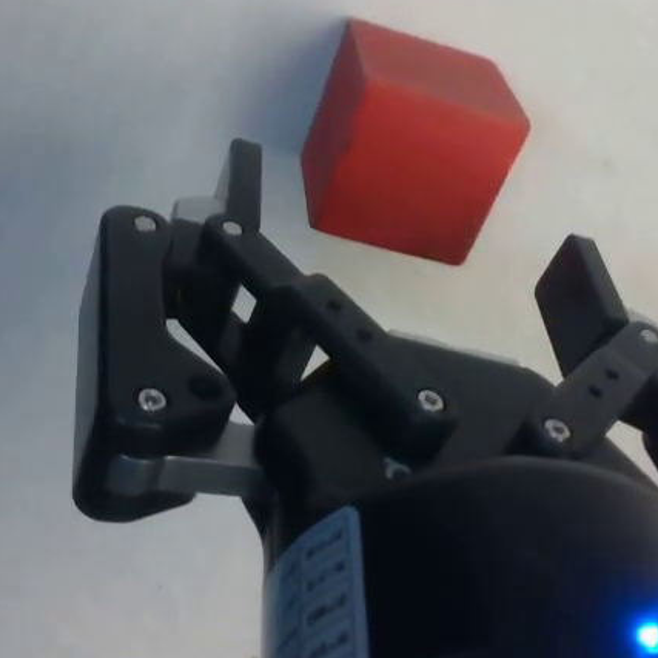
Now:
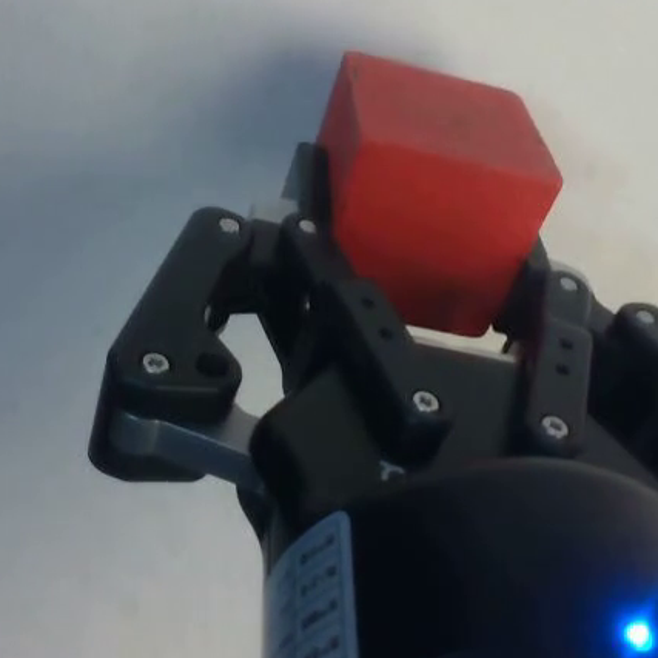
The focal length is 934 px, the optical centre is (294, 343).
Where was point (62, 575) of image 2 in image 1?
[90, 554]
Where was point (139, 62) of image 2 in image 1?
[195, 57]
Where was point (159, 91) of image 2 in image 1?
[212, 85]
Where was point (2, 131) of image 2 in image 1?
[62, 120]
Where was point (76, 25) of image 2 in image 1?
[138, 21]
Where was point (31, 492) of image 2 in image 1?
[66, 470]
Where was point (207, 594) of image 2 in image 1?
[228, 574]
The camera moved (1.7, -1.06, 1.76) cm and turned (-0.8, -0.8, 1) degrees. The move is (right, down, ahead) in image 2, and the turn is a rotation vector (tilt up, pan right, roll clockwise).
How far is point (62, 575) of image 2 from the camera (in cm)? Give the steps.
Match in image 1: (90, 554)
Lens distortion: small
With the camera's turn undone = (90, 554) rotated by (0.8, 0.8, -1) degrees = (108, 543)
Parallax in x = 108 - 62 = 46 px
Pixels from centre = 108 - 294 = -186 px
Depth = (focal length * move right - pixels from centre * move ahead) / parallax = (934 * 1.7 - (-186) * 1.76) / 46 = (1587.8 - (-327.36)) / 46 = 1915.16 / 46 = 41.6 cm
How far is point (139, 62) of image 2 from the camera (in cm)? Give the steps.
Match in image 1: (195, 57)
Lens distortion: small
With the camera's turn undone = (195, 57) rotated by (0.8, 0.8, -1) degrees = (203, 45)
Parallax in x = 203 - 139 = 64 px
Pixels from centre = 203 - 294 = -91 px
Depth = (focal length * move right - pixels from centre * move ahead) / parallax = (934 * 1.7 - (-91) * 1.76) / 64 = (1587.8 - (-160.16)) / 64 = 1747.96 / 64 = 27.3 cm
